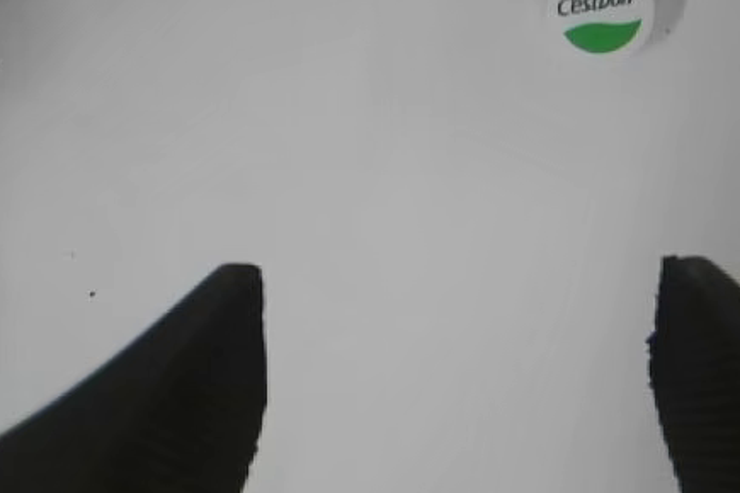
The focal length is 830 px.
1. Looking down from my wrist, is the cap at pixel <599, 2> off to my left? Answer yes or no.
No.
